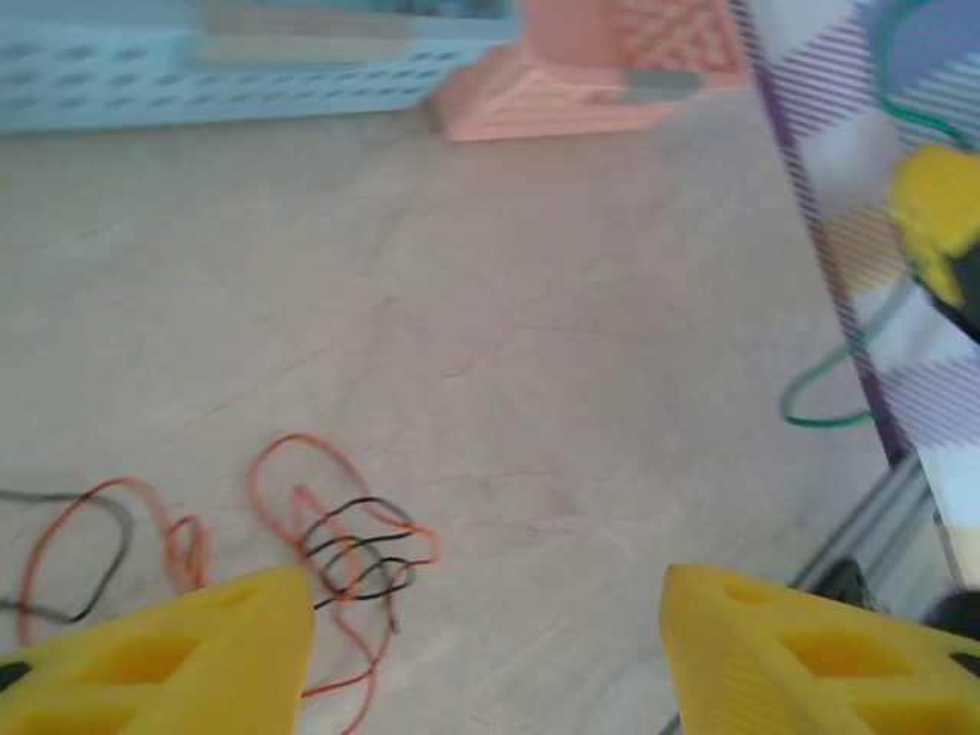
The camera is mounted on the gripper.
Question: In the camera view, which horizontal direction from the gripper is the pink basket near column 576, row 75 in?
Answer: right

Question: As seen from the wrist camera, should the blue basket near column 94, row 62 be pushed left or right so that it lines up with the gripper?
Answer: right

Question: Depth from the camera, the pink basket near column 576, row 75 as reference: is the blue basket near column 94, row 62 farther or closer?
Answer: closer

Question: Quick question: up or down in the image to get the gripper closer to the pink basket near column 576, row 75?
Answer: up

